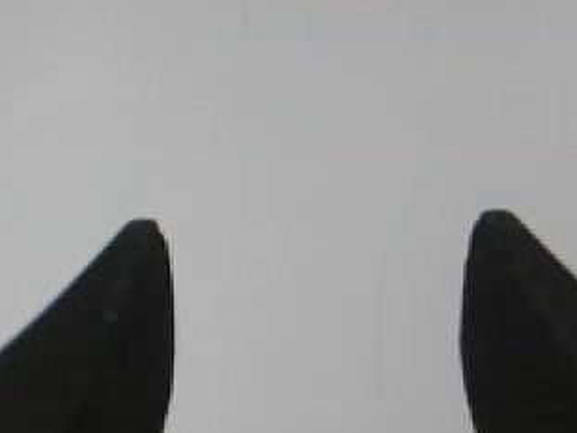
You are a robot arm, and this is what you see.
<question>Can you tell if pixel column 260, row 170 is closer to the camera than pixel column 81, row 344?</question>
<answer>no</answer>
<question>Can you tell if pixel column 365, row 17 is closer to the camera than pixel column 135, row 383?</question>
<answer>no</answer>
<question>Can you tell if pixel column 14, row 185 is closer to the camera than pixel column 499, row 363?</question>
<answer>no</answer>
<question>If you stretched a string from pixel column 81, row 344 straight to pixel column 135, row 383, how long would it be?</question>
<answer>Somewhere around 0.6 inches.</answer>
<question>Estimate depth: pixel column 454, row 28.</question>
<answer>The camera is 16.9 inches from pixel column 454, row 28.</answer>
